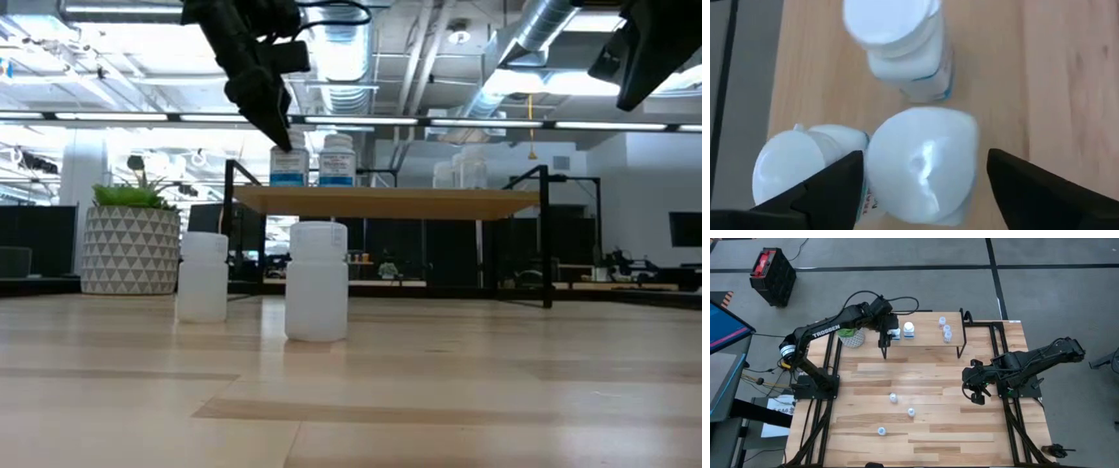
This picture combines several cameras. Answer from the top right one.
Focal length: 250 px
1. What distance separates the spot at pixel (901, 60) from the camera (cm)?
11.4 centimeters
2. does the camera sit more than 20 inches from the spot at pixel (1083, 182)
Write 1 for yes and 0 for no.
0
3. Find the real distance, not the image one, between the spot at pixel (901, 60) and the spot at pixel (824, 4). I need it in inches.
6.4 inches
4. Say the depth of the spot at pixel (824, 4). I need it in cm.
23.3 centimeters
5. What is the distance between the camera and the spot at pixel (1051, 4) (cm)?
32.5 centimeters
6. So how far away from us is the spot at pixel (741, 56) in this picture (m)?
1.383 meters
